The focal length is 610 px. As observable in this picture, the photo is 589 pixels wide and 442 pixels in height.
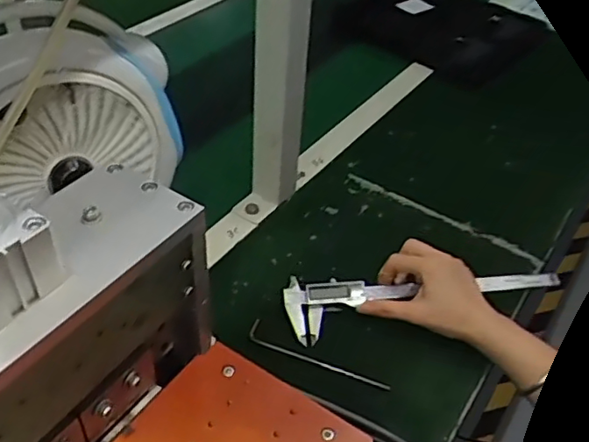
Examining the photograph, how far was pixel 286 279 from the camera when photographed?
0.661 m

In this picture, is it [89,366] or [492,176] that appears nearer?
[89,366]

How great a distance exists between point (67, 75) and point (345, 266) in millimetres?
351

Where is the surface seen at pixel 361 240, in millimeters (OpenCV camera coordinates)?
(79, 23, 713)

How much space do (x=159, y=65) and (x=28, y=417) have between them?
35.7 centimetres

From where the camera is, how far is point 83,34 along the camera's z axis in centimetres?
51.3

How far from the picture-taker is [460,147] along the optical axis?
87.9cm

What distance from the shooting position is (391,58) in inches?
45.94

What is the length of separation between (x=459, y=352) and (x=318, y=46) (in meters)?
0.705

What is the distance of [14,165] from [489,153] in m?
0.632

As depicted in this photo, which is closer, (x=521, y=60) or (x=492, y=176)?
(x=492, y=176)

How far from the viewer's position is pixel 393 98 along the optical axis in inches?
40.04

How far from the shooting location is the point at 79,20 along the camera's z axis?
1.695 feet

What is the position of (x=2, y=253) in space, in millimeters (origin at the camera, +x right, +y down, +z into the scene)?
(-134, 15, 278)

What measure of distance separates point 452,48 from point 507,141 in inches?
11.68

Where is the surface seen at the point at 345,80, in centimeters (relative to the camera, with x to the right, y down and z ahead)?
(10.6, -29.2, 125.9)

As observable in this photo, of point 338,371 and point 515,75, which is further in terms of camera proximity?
point 515,75

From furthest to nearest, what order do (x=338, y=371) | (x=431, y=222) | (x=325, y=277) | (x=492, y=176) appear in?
(x=492, y=176), (x=431, y=222), (x=325, y=277), (x=338, y=371)

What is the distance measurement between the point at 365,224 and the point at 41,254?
0.490 metres

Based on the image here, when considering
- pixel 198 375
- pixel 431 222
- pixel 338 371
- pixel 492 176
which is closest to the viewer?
pixel 198 375

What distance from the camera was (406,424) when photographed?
539mm

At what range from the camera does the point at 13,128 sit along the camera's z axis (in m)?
0.487

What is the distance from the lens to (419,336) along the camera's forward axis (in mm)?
616
